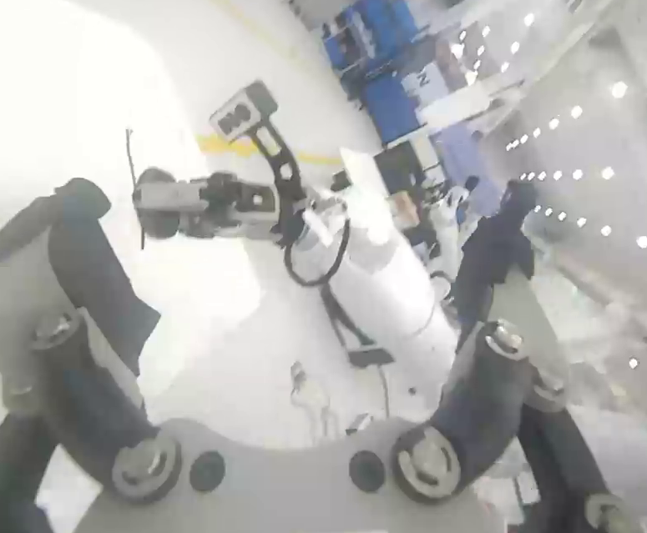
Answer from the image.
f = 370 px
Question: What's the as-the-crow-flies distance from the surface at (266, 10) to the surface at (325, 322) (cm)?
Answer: 340.5cm

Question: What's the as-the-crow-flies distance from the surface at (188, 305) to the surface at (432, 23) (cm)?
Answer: 645.3cm

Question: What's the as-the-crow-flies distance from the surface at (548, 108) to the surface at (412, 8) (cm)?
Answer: 299.7cm

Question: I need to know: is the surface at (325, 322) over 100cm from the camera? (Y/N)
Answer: Y

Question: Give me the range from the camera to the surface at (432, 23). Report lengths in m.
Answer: 5.376m

